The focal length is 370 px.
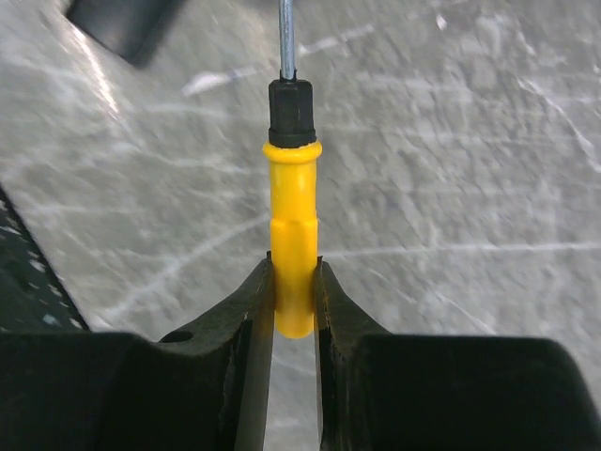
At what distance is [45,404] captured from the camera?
3.1 cm

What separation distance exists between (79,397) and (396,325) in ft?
0.821

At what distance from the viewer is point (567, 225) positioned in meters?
0.273

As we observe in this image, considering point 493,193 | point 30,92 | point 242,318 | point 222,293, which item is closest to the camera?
point 242,318

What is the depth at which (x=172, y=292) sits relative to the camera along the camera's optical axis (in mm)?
218

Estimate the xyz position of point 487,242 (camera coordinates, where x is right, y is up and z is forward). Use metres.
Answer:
(0.128, -0.014, 0.260)

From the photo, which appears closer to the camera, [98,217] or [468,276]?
[98,217]

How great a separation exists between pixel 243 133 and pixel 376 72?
0.084 metres

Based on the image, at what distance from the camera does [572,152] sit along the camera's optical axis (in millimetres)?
258

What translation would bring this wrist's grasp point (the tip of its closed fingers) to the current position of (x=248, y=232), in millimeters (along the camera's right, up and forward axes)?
(-30, 13, 70)

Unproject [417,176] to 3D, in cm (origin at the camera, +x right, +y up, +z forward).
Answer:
(7.0, 3.0, 23.5)

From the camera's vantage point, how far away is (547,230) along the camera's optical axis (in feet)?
0.886

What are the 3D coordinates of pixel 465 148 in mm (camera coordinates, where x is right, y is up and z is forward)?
(102, 48, 238)

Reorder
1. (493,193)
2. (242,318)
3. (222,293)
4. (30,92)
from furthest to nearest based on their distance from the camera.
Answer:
(493,193)
(222,293)
(30,92)
(242,318)

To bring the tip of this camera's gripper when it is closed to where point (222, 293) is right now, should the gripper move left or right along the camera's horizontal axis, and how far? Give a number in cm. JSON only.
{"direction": "left", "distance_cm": 4.7}

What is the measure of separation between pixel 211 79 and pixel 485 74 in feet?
0.543

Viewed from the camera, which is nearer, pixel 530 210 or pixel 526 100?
pixel 526 100

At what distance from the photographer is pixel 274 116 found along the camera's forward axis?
11.6cm

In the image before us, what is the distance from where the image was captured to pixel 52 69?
177 mm

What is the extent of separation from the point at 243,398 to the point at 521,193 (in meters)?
0.253

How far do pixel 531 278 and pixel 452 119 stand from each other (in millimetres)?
141

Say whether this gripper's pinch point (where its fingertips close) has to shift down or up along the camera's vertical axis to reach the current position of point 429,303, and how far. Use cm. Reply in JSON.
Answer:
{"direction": "down", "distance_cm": 3.9}

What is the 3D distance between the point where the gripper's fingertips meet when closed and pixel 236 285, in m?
0.088

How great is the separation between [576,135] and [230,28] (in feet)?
0.787

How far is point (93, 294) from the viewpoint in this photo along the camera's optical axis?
20.8 cm

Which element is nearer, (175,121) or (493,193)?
(175,121)

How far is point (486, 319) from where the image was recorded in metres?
0.278
